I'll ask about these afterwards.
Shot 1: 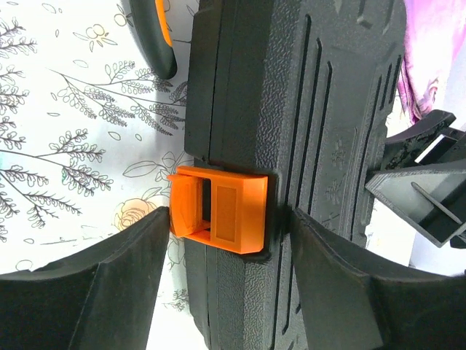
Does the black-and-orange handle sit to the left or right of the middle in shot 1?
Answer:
left
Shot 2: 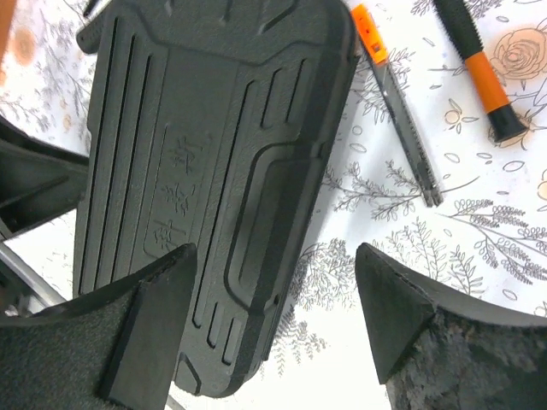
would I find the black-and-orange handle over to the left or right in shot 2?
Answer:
right
